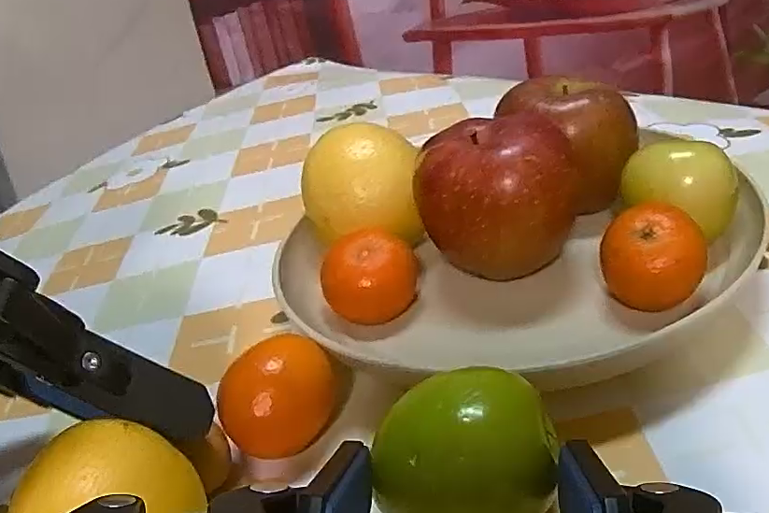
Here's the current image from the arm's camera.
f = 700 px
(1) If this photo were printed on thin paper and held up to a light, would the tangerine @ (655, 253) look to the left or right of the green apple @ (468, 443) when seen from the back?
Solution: Left.
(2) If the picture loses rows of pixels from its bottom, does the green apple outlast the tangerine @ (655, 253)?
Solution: No.
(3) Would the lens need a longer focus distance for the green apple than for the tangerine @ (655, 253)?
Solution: No.
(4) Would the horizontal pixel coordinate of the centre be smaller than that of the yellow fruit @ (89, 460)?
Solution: No.
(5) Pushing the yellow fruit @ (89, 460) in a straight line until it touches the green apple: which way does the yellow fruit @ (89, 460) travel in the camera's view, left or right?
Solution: Right.
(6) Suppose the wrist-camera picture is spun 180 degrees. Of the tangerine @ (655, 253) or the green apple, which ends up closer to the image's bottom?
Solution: The tangerine.
